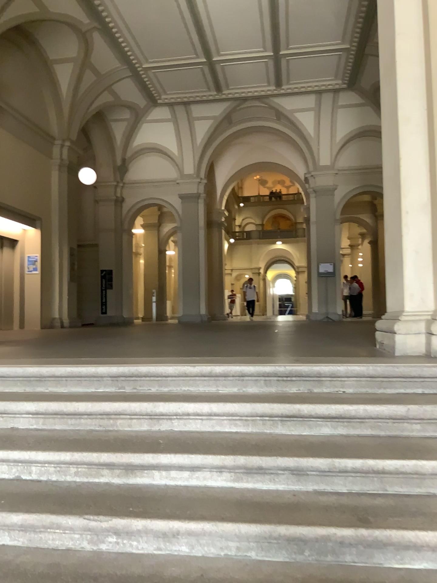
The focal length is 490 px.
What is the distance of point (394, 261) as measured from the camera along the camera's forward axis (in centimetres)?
321

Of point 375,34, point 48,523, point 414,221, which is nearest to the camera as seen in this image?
point 48,523

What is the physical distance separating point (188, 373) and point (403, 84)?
2365 millimetres

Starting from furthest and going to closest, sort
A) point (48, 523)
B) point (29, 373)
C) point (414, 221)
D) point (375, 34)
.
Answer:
point (375, 34) → point (414, 221) → point (29, 373) → point (48, 523)

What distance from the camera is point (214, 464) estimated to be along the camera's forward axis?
2.06 metres

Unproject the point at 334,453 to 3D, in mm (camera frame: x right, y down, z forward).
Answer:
(500, 717, 2082)

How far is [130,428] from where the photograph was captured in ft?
7.66

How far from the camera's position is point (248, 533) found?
68.3 inches

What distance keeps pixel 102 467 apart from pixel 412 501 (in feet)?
4.17

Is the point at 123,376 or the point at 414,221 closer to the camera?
the point at 123,376

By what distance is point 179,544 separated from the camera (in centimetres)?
175

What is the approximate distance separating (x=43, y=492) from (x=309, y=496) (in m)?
1.07

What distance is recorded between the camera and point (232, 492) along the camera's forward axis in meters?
1.94

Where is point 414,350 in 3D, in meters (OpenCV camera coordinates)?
(1.21, 0.40, 3.00)

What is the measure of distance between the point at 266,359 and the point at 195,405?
22.9 inches

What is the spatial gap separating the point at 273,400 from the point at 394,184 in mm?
1701

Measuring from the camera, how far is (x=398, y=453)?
6.76 ft

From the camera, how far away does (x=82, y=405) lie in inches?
99.2

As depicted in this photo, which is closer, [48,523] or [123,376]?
[48,523]

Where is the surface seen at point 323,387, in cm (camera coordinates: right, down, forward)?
(55, 53, 252)

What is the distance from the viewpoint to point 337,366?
259 cm

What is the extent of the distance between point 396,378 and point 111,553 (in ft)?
5.04
